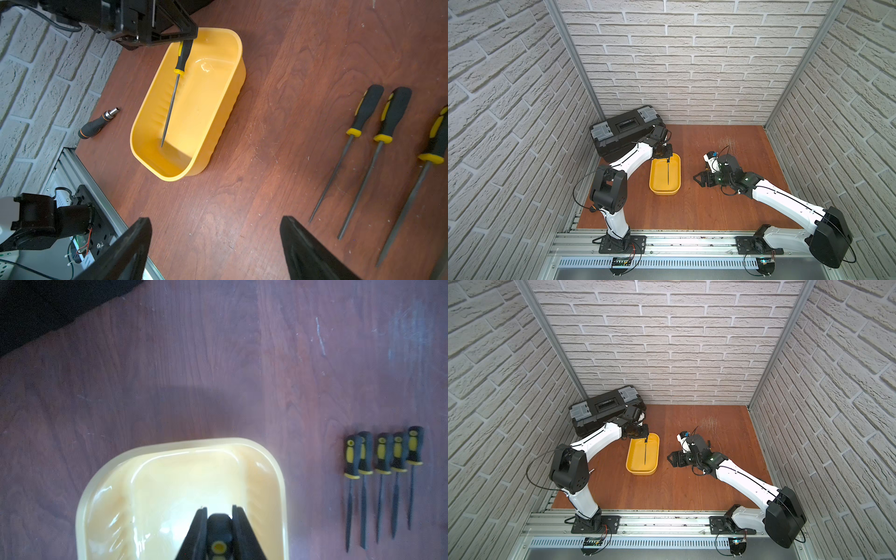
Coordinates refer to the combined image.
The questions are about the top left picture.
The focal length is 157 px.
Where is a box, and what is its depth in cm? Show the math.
Position in the image: (218, 121)
Opposite edges: (156, 175), (223, 28)
Span in the image = sqrt((223 - 156)^2 + (175 - 28)^2) = 162 px
True span ≈ 24.3 cm
Distance from the camera = focal length * true span / span in the image = 157 * 24.3 / 162 = 23.6 cm
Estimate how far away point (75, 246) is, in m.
0.37
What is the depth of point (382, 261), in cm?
16.5
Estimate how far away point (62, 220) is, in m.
0.33
